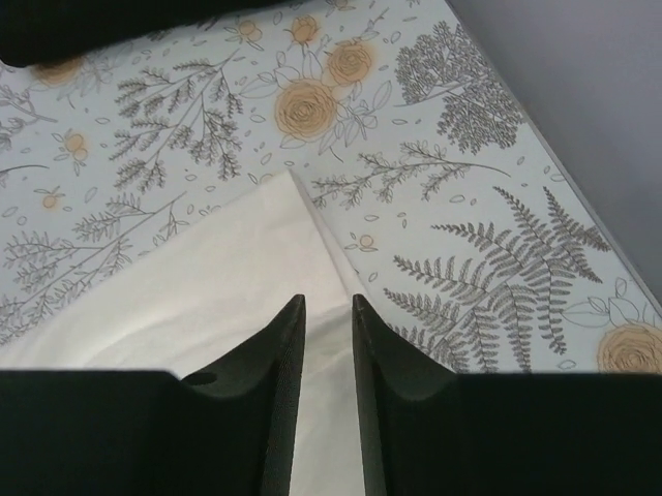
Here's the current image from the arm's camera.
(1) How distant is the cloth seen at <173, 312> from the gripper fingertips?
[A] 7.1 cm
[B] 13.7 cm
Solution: B
